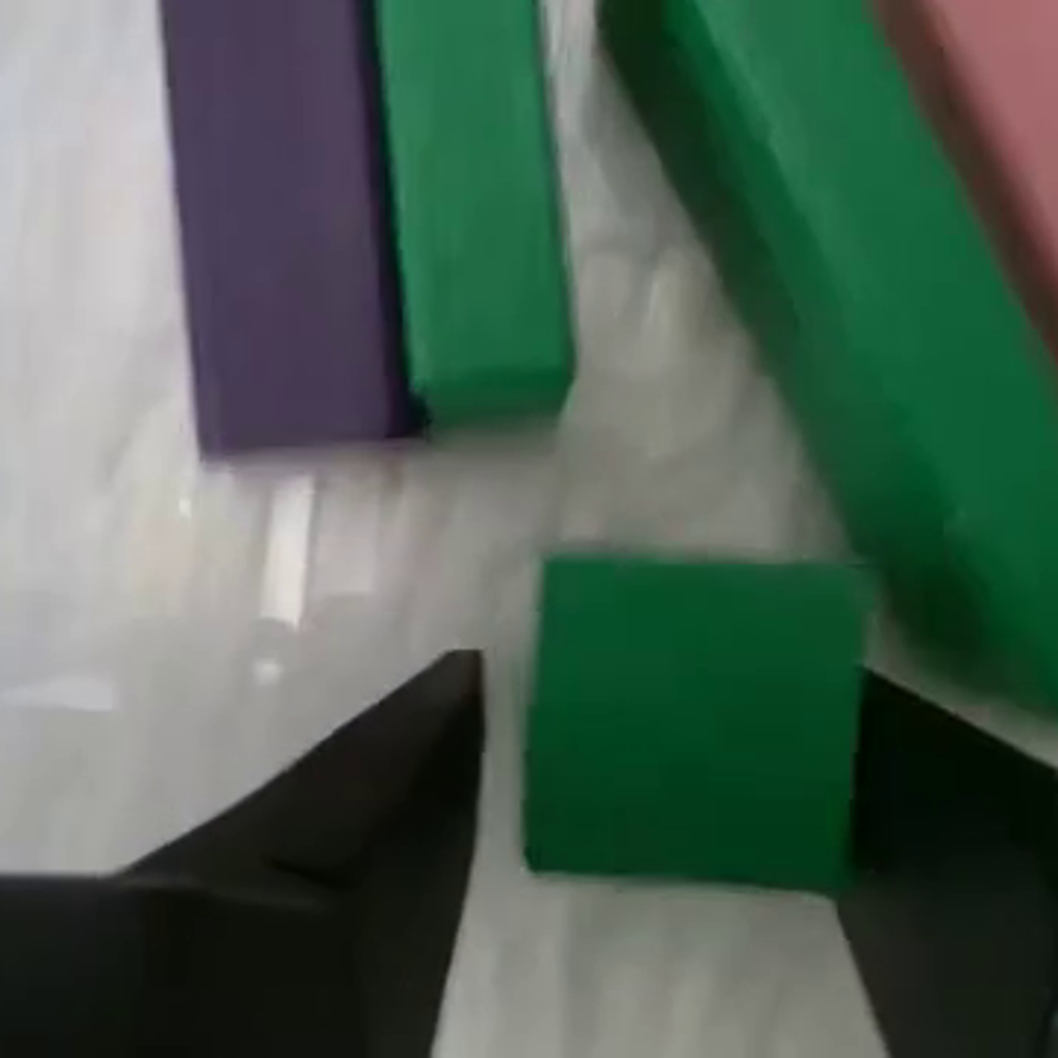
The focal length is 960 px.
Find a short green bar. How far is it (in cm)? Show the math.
Location: (471, 204)
Edges: (393, 216), (560, 201)
Size in pixels = sqrt((560 - 393)^2 + (216 - 201)^2) = 168 px
Actual size ≈ 1.6 cm
Depth = focal length * actual size / size in pixels = 960 * 1.6 / 168 = 9.1 cm
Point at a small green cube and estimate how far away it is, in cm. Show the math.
Location: (692, 721)
Edges: (526, 705), (858, 730)
Size in pixels = sqrt((858 - 526)^2 + (730 - 705)^2) = 333 px
Actual size ≈ 2.6 cm
Depth = focal length * actual size / size in pixels = 960 * 2.6 / 333 = 7.5 cm
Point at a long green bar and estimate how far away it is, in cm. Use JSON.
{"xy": [871, 383], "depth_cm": 8.6}
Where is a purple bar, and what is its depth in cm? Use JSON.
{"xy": [280, 218], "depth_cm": 9.9}
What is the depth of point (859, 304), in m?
0.08
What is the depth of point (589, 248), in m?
0.12
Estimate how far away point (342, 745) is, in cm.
8.0
